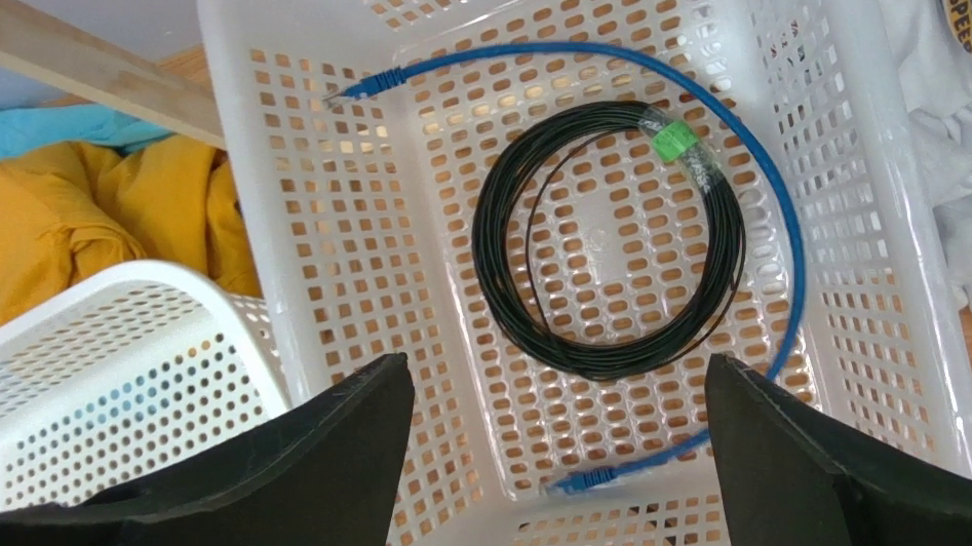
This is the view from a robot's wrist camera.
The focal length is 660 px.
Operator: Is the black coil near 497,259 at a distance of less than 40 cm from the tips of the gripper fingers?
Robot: yes
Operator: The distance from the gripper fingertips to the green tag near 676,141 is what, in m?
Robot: about 0.207 m
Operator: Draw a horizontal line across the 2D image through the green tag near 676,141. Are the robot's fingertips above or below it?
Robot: below
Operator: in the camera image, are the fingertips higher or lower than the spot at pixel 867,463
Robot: higher
